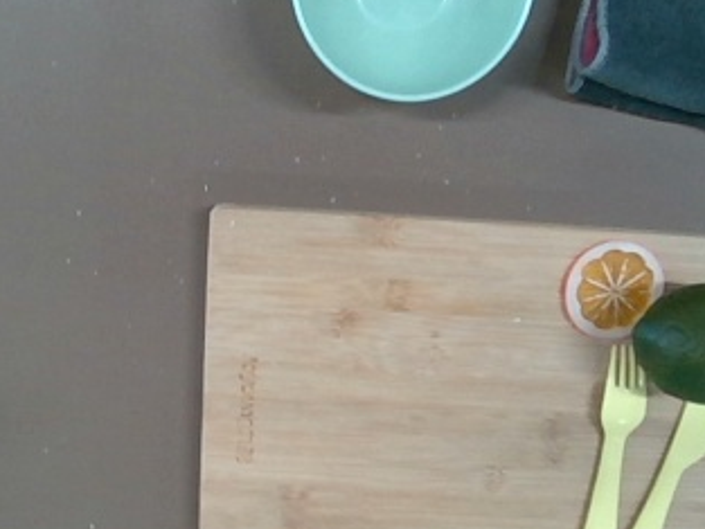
Input: Can you tell how far point (82,1) is from the camera?
[A] 480 mm [B] 1041 mm
Output: A
Input: Depth to the cutting board near (422,401), please.
[A] 1086 mm [B] 252 mm [C] 524 mm
Output: C
Input: I want to know how far point (194,404) is from the camera.
[A] 376 mm [B] 530 mm
Output: B
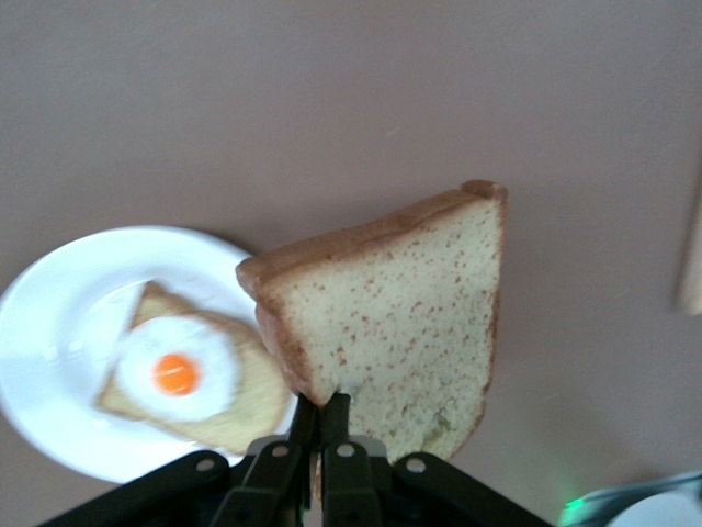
Input: Can you tell how far point (566,419) is from the camera?
[A] 220 mm [B] 456 mm
Output: B
Input: Depth to point (559,141), please.
[A] 504 mm [B] 349 mm
Output: B
Input: I want to know how far the bread slice near (399,329) is from the camera.
[A] 116 mm [B] 165 mm
Output: B
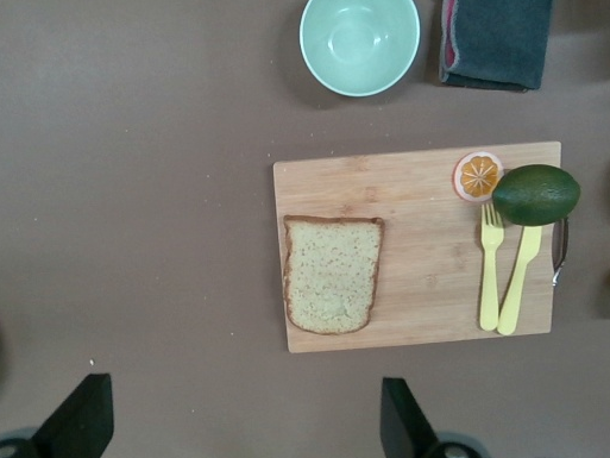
Input: Can you tell how far the plain speckled tan bread slice near (333,273) is from the camera?
[A] 558 mm [B] 870 mm [C] 1356 mm
Output: A
Input: Depth to the wooden cutting board near (420,188), please.
[A] 1236 mm [B] 816 mm [C] 539 mm
Output: C
Input: I want to know how far point (471,427) is from the camera.
[A] 1263 mm [B] 631 mm
Output: B
